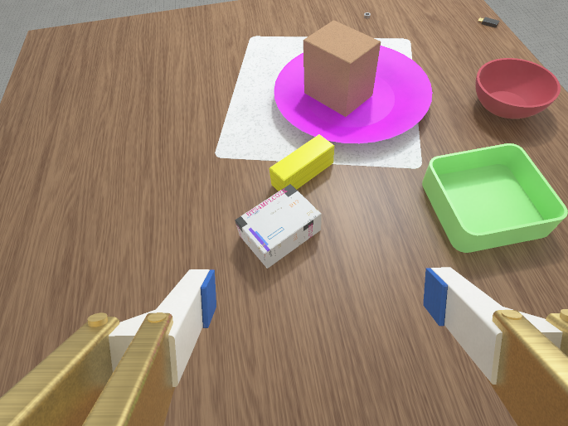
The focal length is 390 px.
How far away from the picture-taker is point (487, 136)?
48.9 cm

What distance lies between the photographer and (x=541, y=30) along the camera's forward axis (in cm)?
176.7

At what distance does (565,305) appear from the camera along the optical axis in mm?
363

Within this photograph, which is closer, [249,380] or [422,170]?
[249,380]

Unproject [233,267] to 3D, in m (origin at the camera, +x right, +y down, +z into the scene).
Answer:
(-0.053, 0.057, 0.408)

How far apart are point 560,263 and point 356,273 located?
0.670 ft

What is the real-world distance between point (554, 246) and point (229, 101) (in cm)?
43.8

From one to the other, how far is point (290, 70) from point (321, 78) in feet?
0.257

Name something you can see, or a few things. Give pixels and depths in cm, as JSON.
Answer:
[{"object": "plate", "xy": [373, 117], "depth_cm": 51.5}, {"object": "box", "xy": [279, 225], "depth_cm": 39.4}, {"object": "tray", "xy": [492, 197], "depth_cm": 43.2}, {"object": "plug", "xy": [489, 21], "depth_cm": 61.8}, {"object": "block", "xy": [303, 163], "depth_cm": 43.8}, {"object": "bowl", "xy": [516, 88], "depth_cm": 52.2}]

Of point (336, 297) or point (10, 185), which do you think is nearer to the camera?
point (336, 297)

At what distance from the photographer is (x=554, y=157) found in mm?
463

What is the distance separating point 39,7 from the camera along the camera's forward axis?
7.121 ft

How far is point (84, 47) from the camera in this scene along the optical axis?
25.94 inches

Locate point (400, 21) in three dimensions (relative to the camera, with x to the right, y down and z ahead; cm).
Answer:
(19.6, -32.0, 64.4)

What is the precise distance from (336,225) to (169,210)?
0.195 metres

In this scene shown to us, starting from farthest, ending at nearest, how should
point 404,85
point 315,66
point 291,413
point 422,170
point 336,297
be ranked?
point 404,85 > point 315,66 > point 422,170 > point 336,297 > point 291,413

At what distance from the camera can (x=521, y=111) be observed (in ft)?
1.523

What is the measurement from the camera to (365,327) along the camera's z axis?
0.363 metres
